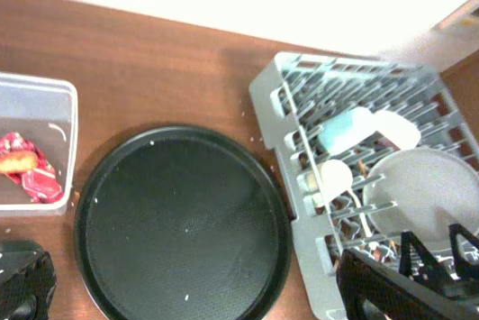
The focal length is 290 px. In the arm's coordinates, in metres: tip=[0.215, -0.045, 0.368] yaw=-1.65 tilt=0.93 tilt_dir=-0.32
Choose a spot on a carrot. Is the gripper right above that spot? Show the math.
Carrot: pixel (19, 161)
Going straight down, the gripper lands at: (119, 291)
Error right in the image ≈ -0.162 m
Error up in the image ≈ 0.167 m
Image right, in the arm's axes = (cos(yaw), sin(yaw)) = (cos(-1.65), sin(-1.65)) = (-0.079, -0.997)
Image up, in the arm's axes = (-sin(yaw), cos(yaw)) = (0.997, -0.079)
Move = error right × image right + error up × image up = -0.162 × (-0.079, -0.997) + 0.167 × (0.997, -0.079) = (0.179, 0.148) m
New position = tip + move = (0.215, -0.045) + (0.179, 0.148) = (0.394, 0.103) m
Length of the move = √(0.179² + 0.148²) = 0.232 m
Lined up (within 0.02 m)? 0.232 ≥ 0.02, so no
